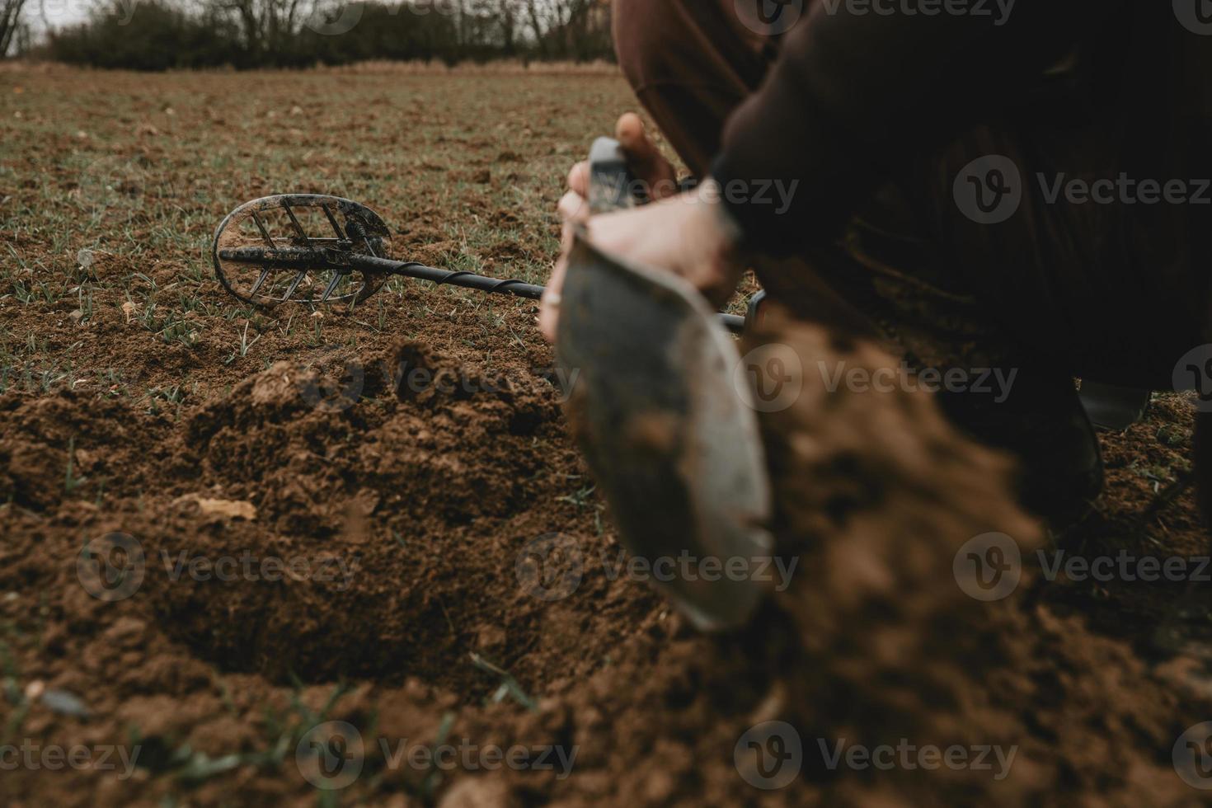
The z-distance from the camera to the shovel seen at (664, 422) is 55.2 cm.
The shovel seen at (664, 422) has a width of 11.7 cm.
